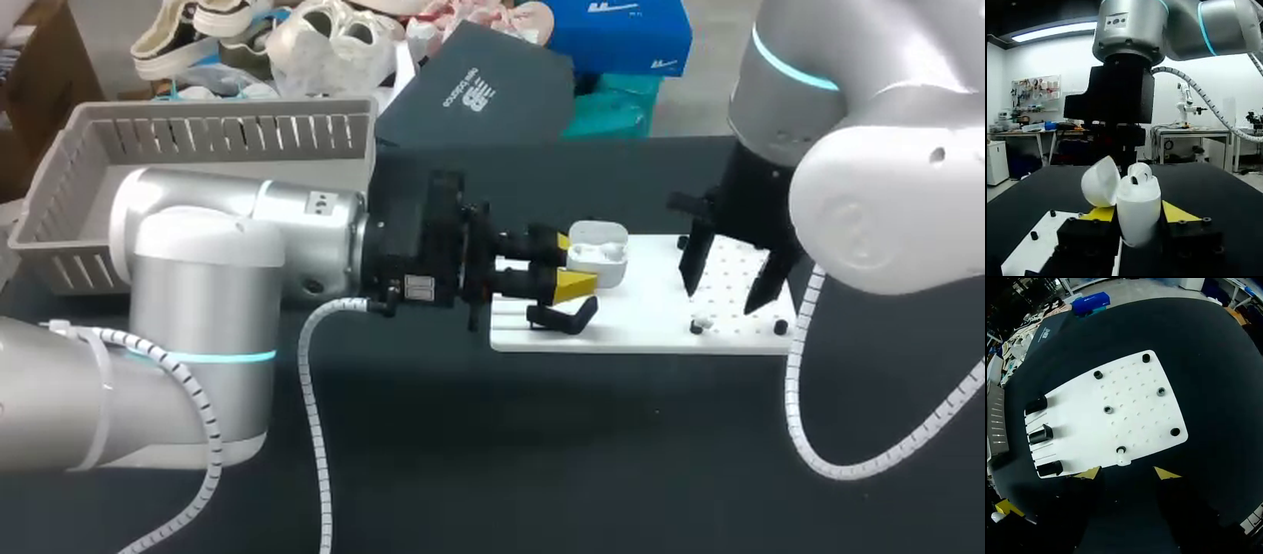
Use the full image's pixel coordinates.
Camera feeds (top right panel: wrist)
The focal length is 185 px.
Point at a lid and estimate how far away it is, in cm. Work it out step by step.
Pixel: (1101, 180)
Edges: (1092, 166), (1112, 205)
Span in pixels = sqrt((1112 - 1092)^2 + (205 - 166)^2) = 44 px
True span ≈ 2.7 cm
Distance from the camera = focal length * true span / span in pixels = 185 * 2.7 / 44 = 11.4 cm
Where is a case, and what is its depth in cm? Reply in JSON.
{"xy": [1138, 210], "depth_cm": 9.7}
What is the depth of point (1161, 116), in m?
3.150
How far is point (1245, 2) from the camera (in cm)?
17.2
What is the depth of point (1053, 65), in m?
3.011
